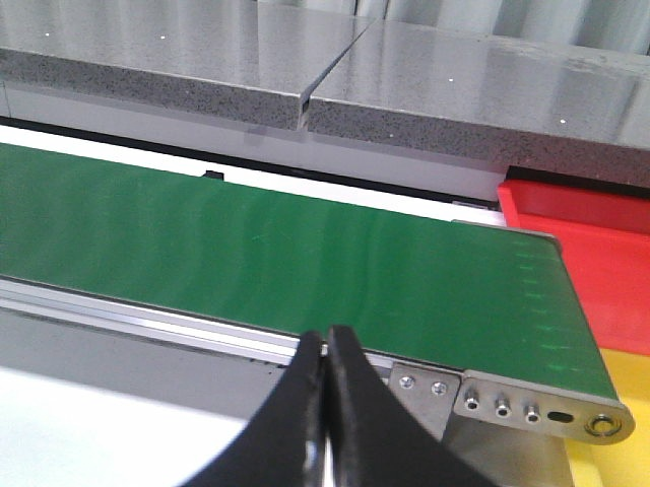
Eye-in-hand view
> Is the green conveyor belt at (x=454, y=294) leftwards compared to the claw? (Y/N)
N.
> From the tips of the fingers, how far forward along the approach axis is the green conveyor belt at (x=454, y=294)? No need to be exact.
I'd say 17 centimetres.
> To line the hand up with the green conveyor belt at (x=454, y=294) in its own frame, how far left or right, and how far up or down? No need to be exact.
Move the gripper 7 centimetres right and 7 centimetres down.
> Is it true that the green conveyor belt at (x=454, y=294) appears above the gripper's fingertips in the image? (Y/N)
Y.
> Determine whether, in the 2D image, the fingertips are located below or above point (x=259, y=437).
The fingertips appear above point (x=259, y=437) in the 2D image.
